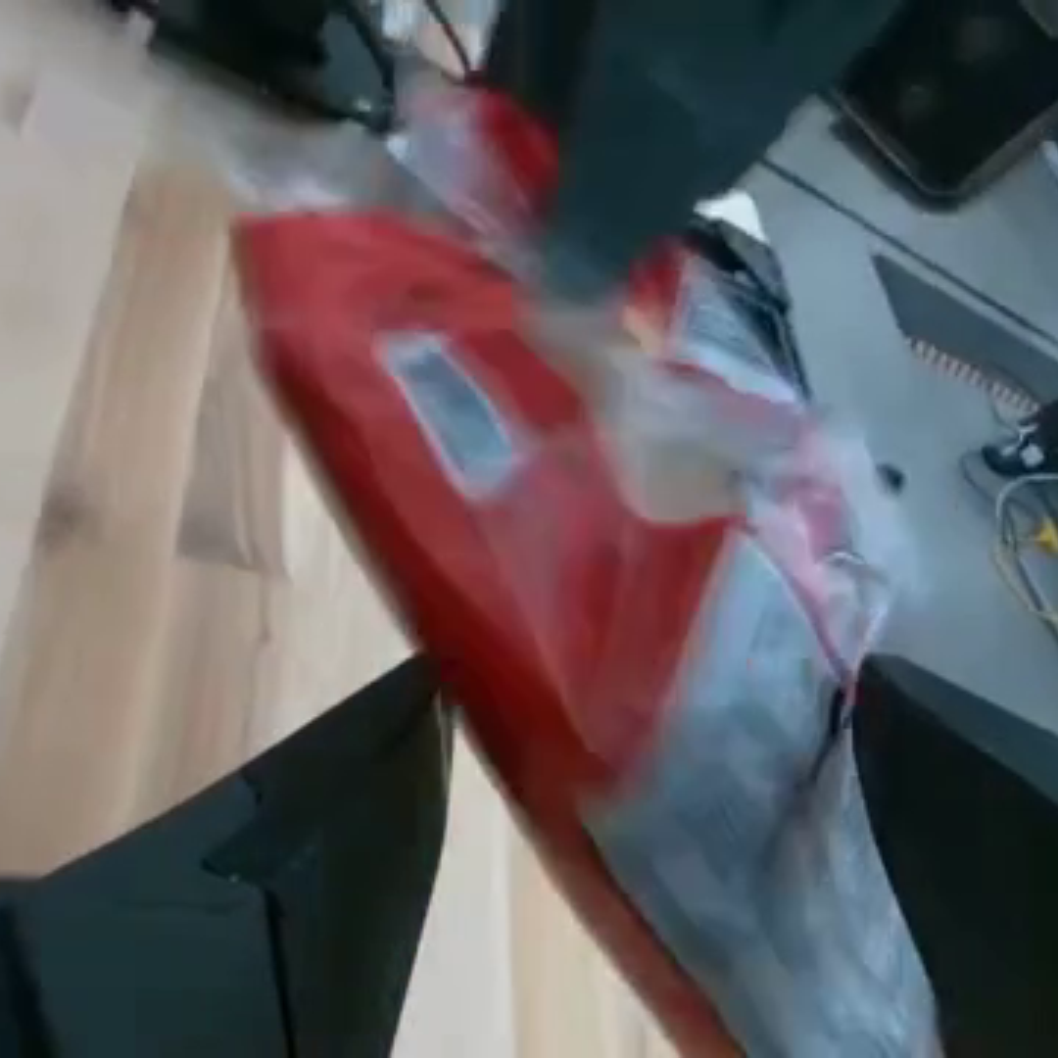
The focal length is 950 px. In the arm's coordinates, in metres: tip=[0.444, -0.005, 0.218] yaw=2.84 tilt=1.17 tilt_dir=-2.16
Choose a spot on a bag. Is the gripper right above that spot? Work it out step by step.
Bag: at (589, 589)
Where the gripper would land: (663, 699)
Error right in the image ~ -0.016 m
Error up in the image ~ 0.002 m
Image right, in the arm's axes = (cos(yaw), sin(yaw)) = (cos(2.84), sin(2.84)) = (-0.955, 0.297)
Image up, in the arm's axes = (-sin(yaw), cos(yaw)) = (-0.297, -0.955)
Move = error right * image right + error up * image up = -0.016 * (-0.955, 0.297) + 0.002 * (-0.297, -0.955) = (0.015, -0.007) m
New position = tip + move = (0.444, -0.005) + (0.015, -0.007) = (0.459, -0.012) m
Distance to move = sqrt(0.015**2 + (-0.007)**2) = 0.017 m
Lined up (within 0.02 m)? 0.017 < 0.02, so yes
